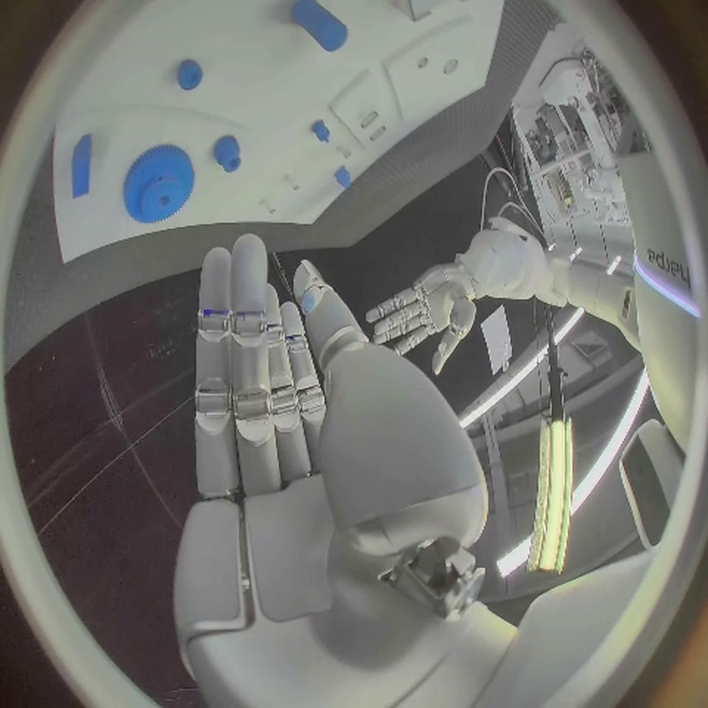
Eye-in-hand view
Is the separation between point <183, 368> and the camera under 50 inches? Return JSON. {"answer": true}
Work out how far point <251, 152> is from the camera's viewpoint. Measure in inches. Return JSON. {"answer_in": 6}
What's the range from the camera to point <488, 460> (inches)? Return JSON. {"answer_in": 85}
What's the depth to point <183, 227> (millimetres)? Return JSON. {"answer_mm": 165}
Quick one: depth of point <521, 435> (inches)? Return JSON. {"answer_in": 82}
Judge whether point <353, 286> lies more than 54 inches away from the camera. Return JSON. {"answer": false}
